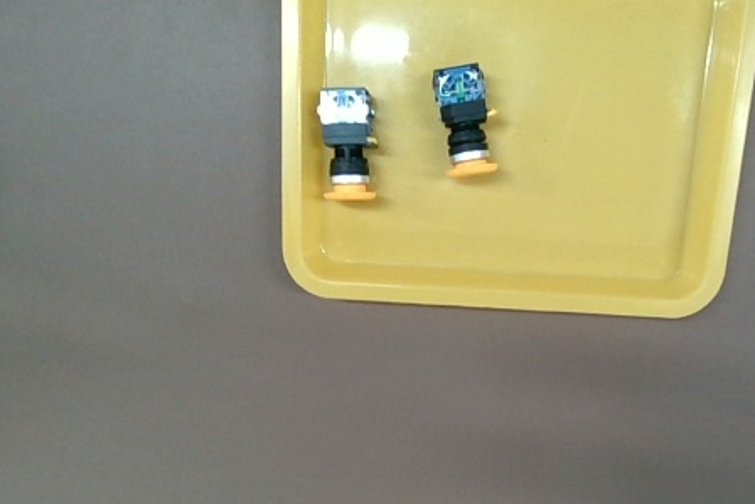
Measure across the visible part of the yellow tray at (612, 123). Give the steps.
Real size: about 33.7 cm
Opposite edges: (281, 105), (746, 129)
Size in the image = sqrt((746 - 281)^2 + (129 - 105)^2) = 466 px
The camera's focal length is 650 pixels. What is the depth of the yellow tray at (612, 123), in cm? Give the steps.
Depth = focal length * real size / size in the image = 650 * 33.7 / 466 = 47.0 cm
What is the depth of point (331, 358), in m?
0.54
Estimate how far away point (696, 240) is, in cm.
50.1
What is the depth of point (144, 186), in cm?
51.2
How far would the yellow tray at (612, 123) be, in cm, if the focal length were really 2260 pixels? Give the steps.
Depth = focal length * real size / size in the image = 2260 * 33.7 / 466 = 163.4 cm
